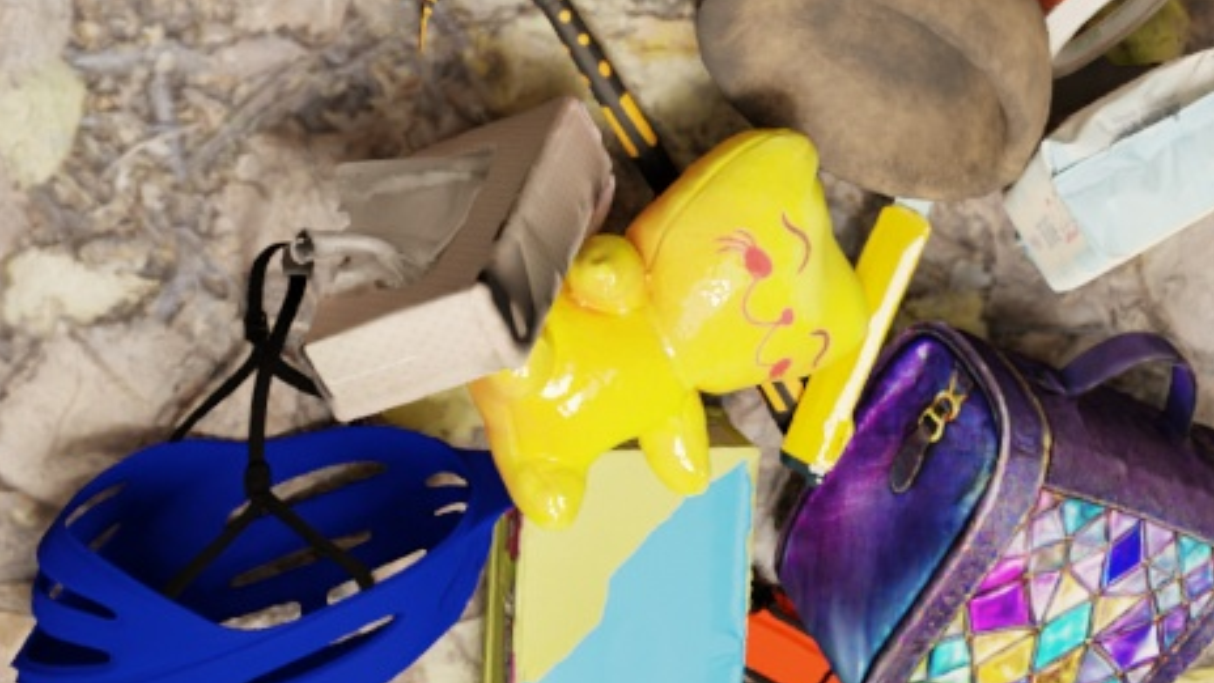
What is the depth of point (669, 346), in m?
1.042
